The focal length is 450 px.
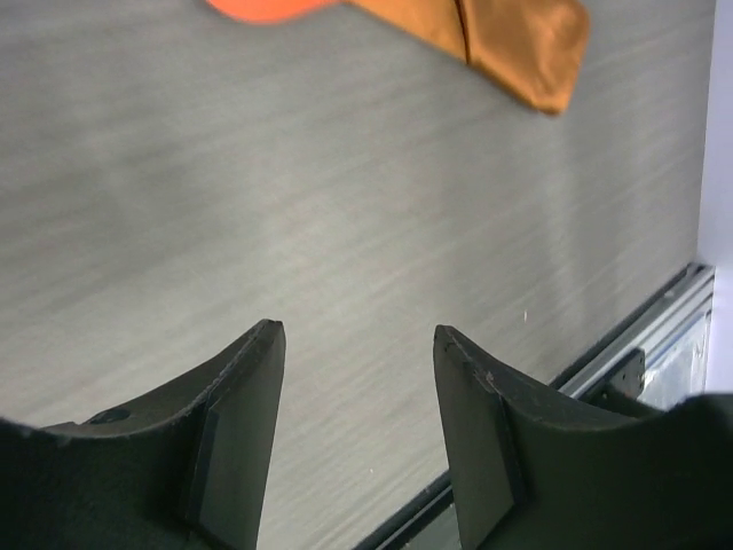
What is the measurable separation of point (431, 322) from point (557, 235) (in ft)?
0.53

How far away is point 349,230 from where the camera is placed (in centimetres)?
28.5

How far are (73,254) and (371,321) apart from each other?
7.04 inches

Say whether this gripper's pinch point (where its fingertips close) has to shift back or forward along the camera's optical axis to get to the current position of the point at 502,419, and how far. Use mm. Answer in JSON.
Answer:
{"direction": "back", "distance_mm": 70}

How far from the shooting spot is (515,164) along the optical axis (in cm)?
36.0

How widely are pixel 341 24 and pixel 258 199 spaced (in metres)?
0.11

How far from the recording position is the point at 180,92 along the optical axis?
0.21 m

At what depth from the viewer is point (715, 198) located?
59.3 centimetres

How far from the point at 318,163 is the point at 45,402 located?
185mm

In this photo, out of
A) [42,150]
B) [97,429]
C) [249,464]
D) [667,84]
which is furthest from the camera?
[667,84]

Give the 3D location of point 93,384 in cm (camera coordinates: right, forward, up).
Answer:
(-13.6, 22.1, -5.3)

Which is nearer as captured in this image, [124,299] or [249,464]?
[249,464]

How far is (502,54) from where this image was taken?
0.30 meters

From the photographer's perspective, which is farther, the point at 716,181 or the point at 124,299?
the point at 716,181

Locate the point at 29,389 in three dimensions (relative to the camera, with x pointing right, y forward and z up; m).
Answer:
(-0.157, 0.206, -0.052)

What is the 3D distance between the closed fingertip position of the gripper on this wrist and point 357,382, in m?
0.18

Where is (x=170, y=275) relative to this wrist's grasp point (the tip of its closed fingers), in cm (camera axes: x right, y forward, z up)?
(-9.8, 8.1, 1.9)

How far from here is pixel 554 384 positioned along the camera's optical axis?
1.536ft

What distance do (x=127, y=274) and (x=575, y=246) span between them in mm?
386

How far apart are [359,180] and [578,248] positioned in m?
0.27

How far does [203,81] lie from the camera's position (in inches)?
8.60

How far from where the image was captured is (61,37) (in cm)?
18.4

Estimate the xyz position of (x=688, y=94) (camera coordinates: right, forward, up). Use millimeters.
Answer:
(359, 496, 204)

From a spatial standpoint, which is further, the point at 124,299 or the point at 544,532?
the point at 124,299

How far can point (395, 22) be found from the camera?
0.865ft

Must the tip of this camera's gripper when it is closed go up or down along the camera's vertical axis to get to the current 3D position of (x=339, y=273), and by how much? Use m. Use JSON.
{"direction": "up", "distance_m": 0.021}

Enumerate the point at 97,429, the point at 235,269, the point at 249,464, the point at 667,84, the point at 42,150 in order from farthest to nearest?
the point at 667,84 → the point at 235,269 → the point at 42,150 → the point at 249,464 → the point at 97,429
